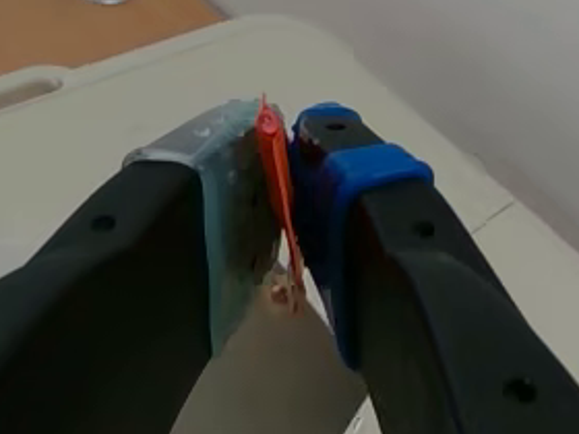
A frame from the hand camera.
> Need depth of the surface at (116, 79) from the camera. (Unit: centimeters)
60.2 cm.
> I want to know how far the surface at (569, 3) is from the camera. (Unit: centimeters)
64.4 cm.
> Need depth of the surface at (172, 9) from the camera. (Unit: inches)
40.4 in.
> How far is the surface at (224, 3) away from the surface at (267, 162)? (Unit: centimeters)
94.2 cm.
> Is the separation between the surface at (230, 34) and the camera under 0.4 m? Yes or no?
No.
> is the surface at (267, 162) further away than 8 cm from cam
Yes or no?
Yes.
